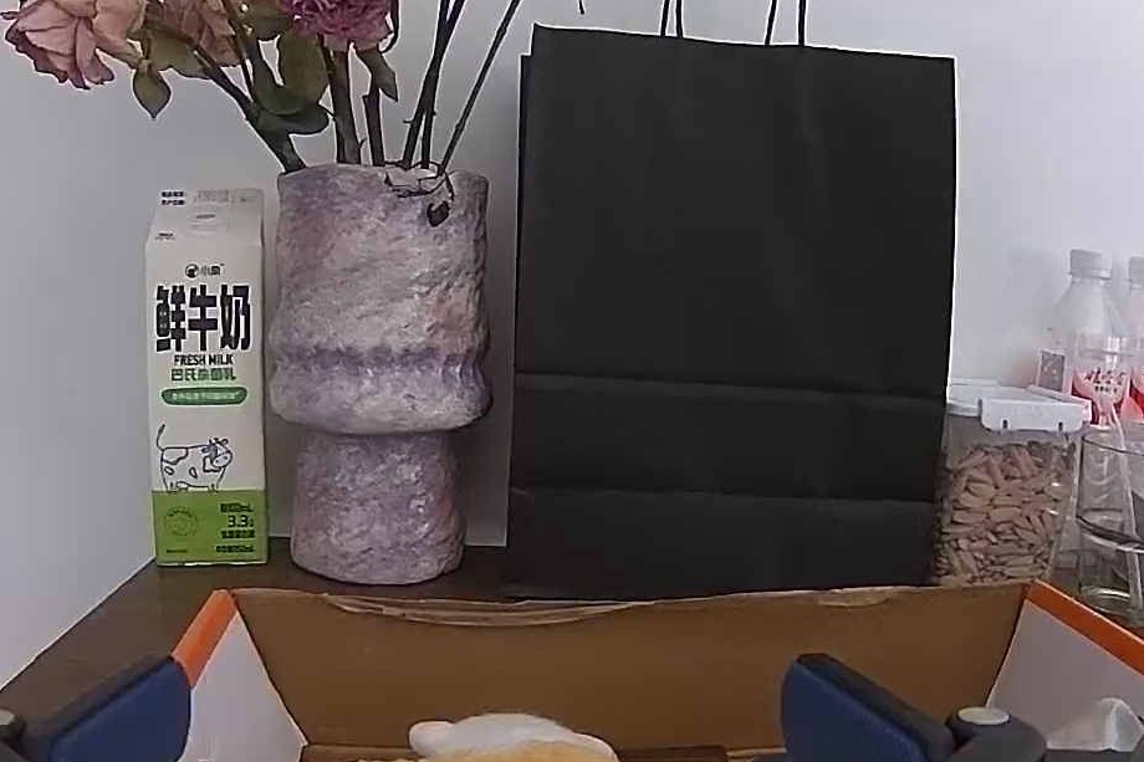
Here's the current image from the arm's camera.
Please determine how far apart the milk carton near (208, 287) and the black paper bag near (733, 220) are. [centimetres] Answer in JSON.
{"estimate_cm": 30.7}

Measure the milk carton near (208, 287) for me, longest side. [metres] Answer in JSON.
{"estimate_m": 0.232}

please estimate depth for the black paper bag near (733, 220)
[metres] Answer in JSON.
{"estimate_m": 0.498}

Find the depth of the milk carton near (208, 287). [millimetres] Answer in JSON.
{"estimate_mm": 532}

